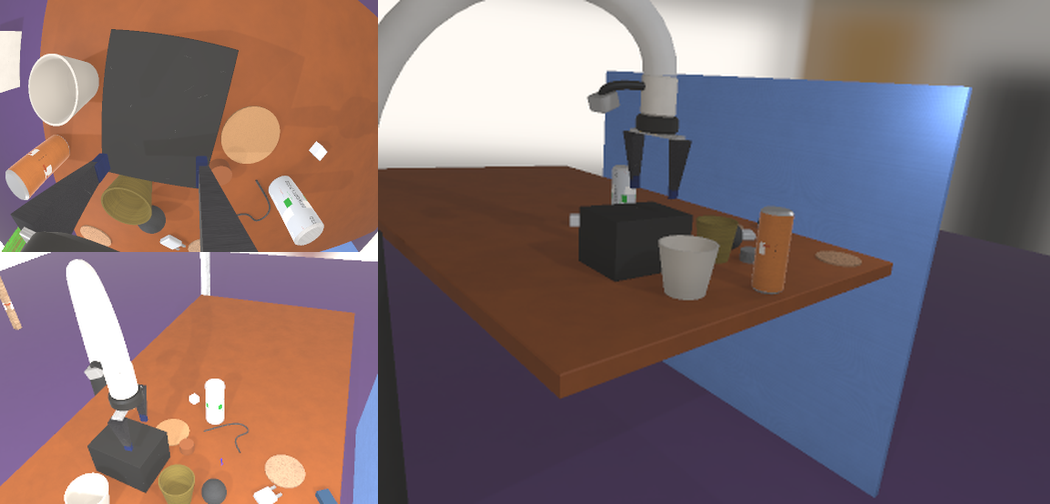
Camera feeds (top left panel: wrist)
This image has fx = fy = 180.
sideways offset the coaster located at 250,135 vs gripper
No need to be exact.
right: 13 cm
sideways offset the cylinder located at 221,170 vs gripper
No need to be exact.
right: 8 cm
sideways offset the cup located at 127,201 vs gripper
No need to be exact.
left: 8 cm
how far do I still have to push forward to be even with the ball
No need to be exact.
8 cm
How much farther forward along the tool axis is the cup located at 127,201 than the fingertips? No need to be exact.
9 cm
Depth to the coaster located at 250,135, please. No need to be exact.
28 cm
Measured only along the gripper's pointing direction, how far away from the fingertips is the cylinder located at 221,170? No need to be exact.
11 cm
